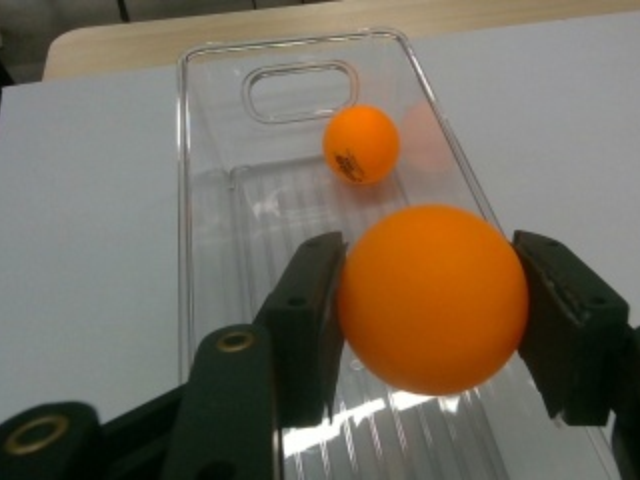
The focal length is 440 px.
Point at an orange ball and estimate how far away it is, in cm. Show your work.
Location: (361, 145)
Edge pixels: (361, 105), (361, 183)
Span in the image = 183 - 105 = 78 px
Real span ≈ 3.9 cm
Distance = focal length × real span / span in the image = 440 × 3.9 / 78 = 22.0 cm
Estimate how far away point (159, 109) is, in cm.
27.1
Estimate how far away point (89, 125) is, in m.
0.262
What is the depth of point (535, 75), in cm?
30.9
